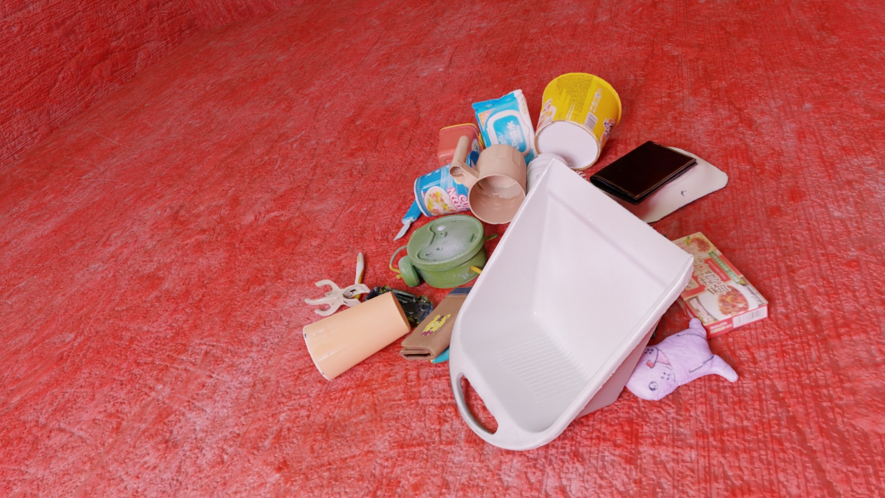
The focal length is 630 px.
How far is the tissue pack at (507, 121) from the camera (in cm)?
109.5
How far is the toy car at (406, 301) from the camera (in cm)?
88.3
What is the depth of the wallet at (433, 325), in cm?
81.1
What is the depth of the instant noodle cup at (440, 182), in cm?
105.1
